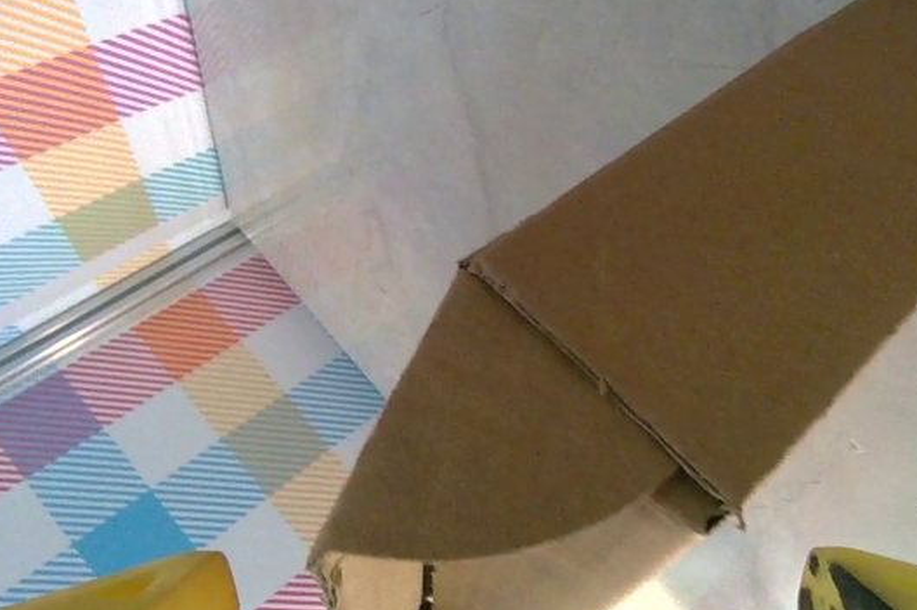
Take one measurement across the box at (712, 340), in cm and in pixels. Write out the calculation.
Real size: about 5.1 cm
Edge pixels: (596, 176), (788, 448)
Size in pixels = sqrt((788 - 596)^2 + (448 - 176)^2) = 333 px
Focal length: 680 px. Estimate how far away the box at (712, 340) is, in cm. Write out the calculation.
Depth = focal length * real size / size in pixels = 680 * 5.1 / 333 = 10.4 cm
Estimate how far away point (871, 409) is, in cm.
27.3
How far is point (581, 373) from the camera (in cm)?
10.0
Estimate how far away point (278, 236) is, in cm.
72.9
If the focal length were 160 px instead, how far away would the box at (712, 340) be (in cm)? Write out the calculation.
Depth = focal length * real size / size in pixels = 160 * 5.1 / 333 = 2.5 cm
